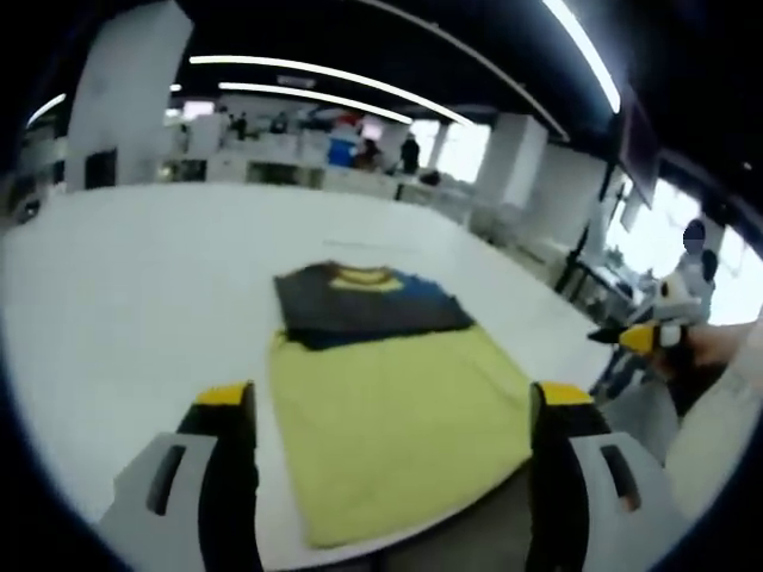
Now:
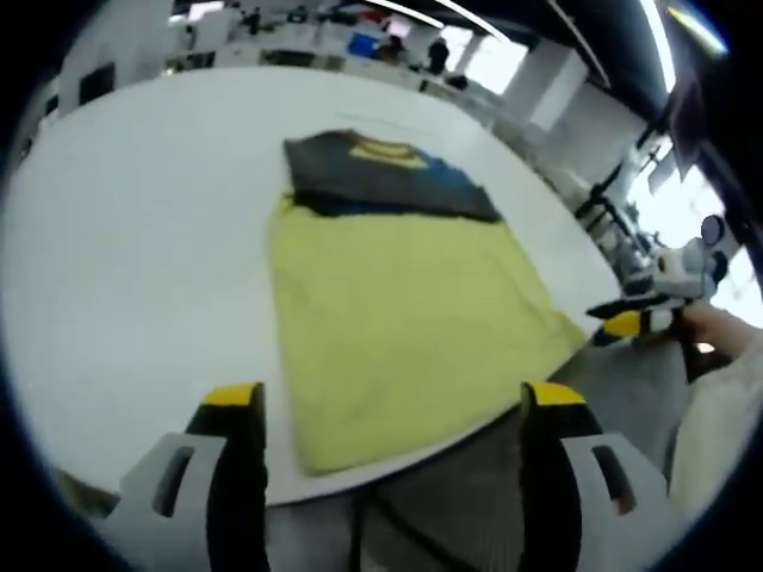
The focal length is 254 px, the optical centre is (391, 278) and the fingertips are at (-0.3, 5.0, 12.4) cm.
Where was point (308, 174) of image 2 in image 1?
[297, 310]
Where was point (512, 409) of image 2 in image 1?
[494, 489]
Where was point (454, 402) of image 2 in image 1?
[438, 489]
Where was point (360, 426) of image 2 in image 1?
[357, 511]
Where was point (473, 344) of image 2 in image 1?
[452, 441]
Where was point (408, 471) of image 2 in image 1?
[404, 544]
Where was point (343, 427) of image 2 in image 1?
[342, 512]
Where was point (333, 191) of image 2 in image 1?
[320, 327]
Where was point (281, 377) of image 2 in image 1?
[287, 476]
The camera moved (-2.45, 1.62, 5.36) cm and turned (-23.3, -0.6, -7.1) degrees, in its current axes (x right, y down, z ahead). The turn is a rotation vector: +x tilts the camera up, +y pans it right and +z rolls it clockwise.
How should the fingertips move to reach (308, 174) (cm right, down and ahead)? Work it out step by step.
Same point in image 1: (297, 310)
Lens distortion: too large to triangulate
Depth by eye ~ 27.3 cm
Right of the camera ~ -9.9 cm
Down from the camera ~ -12.3 cm
Offset = (right, down, depth) - fingertips = (-9.9, -12.3, 27.3) - (-0.3, 5.0, 12.4) = (-9.6, -17.3, 14.9) cm
Between the fingers? no
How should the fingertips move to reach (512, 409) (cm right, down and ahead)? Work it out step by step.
Same point in image 1: (494, 489)
Lens distortion: too large to triangulate
Depth by eye ~ 20.1 cm
Right of the camera ~ 11.7 cm
Down from the camera ~ 12.7 cm
Offset = (right, down, depth) - fingertips = (11.7, 12.7, 20.1) - (-0.3, 5.0, 12.4) = (12.0, 7.7, 7.7) cm
Between the fingers? no
